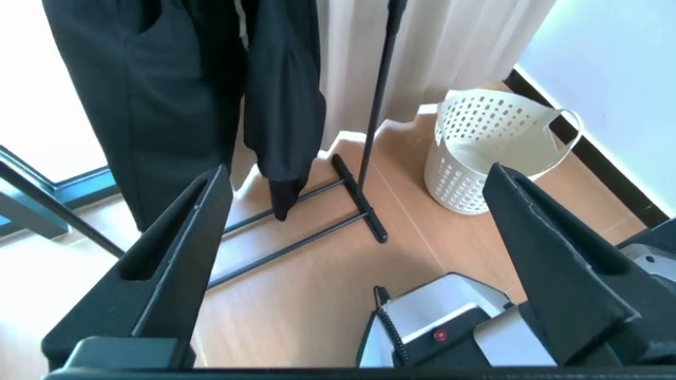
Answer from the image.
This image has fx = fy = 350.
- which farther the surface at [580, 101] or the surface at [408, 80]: surface at [580, 101]
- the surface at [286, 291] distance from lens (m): 1.19
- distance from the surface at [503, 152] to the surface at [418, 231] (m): 0.48
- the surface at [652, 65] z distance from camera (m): 1.17
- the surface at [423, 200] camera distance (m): 1.38
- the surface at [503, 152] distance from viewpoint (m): 1.37
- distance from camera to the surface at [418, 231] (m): 1.32
